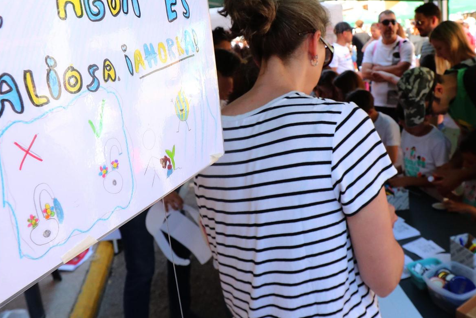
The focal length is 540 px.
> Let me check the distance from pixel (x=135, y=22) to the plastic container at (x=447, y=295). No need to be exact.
I'd say 1099 mm.
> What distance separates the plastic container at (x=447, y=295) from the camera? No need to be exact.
I'd say 1445 mm.
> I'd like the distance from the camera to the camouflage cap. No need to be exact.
About 2199 mm.
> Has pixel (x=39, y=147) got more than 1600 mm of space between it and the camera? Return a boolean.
false
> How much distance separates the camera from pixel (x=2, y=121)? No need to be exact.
The camera is 676 mm from pixel (x=2, y=121).
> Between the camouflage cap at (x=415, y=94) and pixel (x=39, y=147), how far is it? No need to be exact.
That's roughly 1744 mm.
